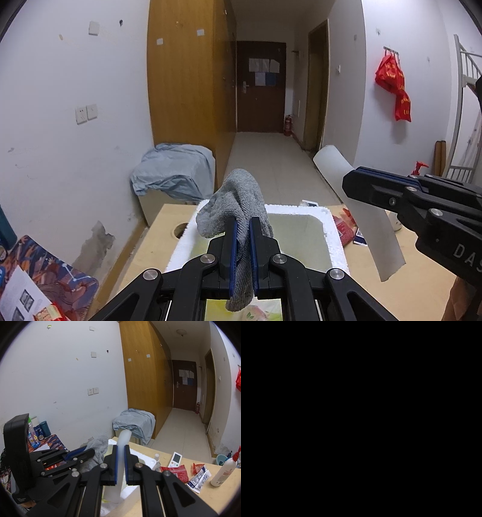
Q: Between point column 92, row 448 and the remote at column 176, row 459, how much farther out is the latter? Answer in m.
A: 0.17 m
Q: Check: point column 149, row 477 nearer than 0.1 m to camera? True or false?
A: true
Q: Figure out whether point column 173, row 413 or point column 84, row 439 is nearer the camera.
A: point column 84, row 439
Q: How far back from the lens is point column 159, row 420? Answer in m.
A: 1.72 m
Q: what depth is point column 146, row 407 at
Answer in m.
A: 1.57 m
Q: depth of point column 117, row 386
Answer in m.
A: 1.45 m
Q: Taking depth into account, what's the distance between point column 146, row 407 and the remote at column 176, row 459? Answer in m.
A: 1.32 m
